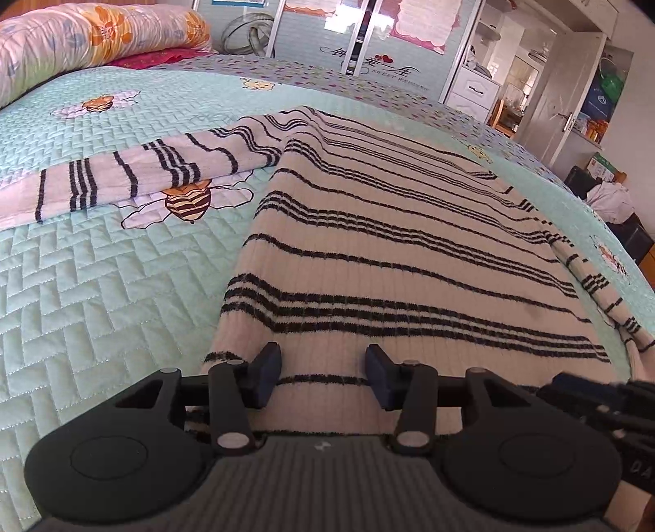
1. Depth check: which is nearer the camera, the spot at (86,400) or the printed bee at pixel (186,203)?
the spot at (86,400)
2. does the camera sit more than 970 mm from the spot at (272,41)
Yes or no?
yes
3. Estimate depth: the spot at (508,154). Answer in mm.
860 mm
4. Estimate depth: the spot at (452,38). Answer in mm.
1571 mm
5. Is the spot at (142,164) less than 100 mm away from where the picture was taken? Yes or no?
no
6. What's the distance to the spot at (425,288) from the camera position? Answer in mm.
204 mm
